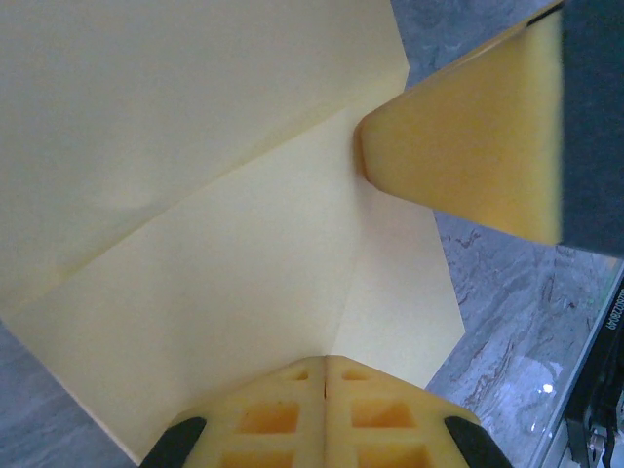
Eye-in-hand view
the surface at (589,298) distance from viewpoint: 9.6 in
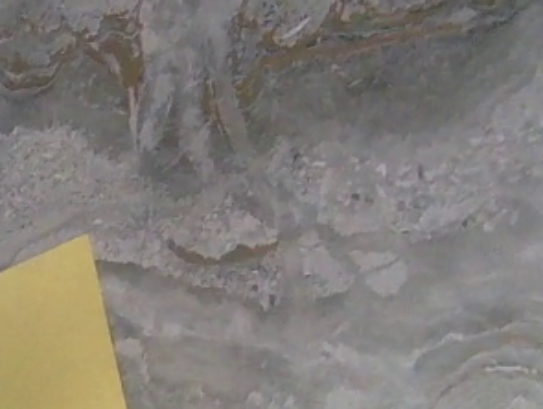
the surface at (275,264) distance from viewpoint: 8.6 in
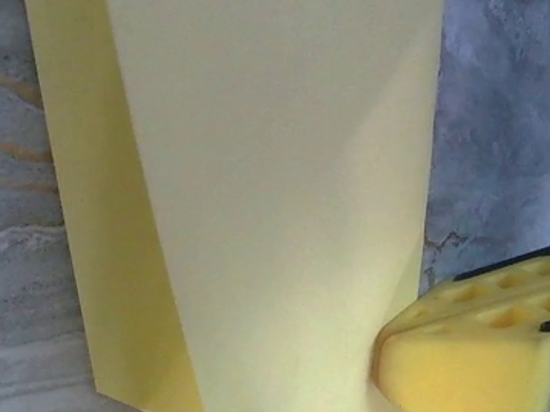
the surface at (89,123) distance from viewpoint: 2.9 in
